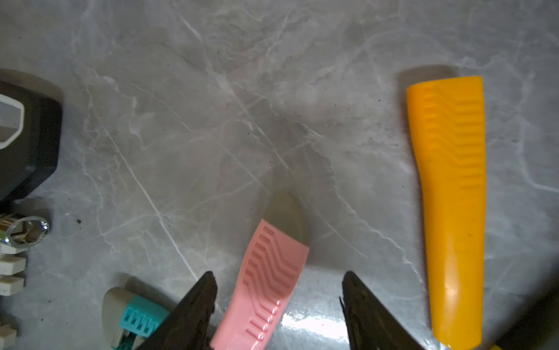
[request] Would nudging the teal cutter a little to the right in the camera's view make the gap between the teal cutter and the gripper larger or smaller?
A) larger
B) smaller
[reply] B) smaller
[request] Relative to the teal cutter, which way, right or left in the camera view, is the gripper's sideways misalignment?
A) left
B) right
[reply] B) right
